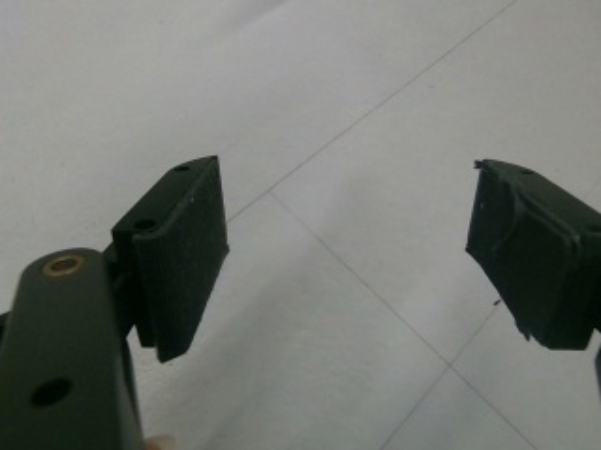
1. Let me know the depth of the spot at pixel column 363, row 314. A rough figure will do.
6 in
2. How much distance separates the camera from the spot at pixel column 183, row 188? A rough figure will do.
4 in
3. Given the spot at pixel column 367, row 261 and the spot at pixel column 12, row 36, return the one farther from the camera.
the spot at pixel column 12, row 36
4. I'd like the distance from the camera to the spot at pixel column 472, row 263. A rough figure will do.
6 in
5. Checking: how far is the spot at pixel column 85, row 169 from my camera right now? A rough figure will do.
7 in
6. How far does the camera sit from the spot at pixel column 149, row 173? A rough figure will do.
7 in
